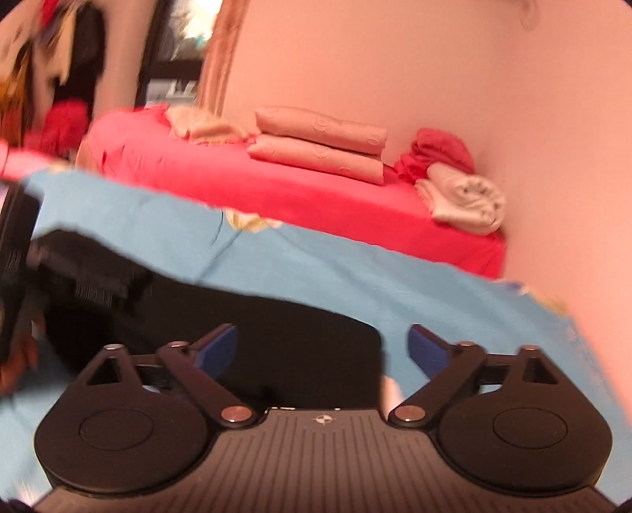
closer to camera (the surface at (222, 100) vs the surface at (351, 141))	The surface at (351, 141)
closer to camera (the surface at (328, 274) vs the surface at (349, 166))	The surface at (328, 274)
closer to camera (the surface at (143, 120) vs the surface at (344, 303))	The surface at (344, 303)
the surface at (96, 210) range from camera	42.6 cm
